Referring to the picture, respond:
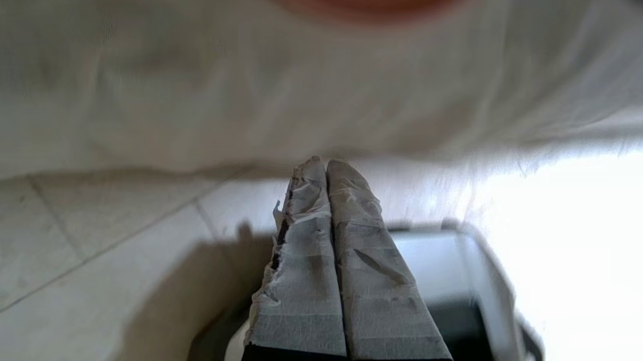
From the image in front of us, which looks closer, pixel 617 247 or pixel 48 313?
pixel 48 313

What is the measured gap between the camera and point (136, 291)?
59.5 centimetres

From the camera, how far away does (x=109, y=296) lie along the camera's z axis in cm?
57.8

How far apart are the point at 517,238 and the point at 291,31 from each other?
2.825ft

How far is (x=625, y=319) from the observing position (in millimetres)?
1074

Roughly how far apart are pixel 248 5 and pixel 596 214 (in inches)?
42.95

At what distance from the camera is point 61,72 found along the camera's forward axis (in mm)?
168

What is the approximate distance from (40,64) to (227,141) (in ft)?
0.350

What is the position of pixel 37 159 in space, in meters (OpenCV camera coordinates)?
(-0.155, -0.012, 0.209)

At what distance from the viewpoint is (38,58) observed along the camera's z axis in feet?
0.531

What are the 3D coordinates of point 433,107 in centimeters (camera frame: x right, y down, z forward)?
(7.8, -5.1, 29.2)

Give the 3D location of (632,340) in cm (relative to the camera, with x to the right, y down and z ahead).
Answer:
(80.3, 41.6, 108.1)

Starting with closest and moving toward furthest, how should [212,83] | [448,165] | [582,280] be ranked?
[212,83]
[448,165]
[582,280]

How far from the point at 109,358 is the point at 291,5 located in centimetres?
60.0

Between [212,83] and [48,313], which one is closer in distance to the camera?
[212,83]

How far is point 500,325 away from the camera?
555 millimetres

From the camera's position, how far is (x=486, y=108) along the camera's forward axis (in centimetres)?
31.9

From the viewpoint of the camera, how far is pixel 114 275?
1.909 ft

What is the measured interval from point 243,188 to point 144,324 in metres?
0.265

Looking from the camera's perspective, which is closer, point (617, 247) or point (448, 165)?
point (448, 165)

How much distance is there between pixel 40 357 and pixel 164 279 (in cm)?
19.8

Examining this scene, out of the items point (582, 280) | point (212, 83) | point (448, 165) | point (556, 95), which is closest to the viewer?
point (212, 83)

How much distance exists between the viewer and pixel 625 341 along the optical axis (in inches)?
42.26
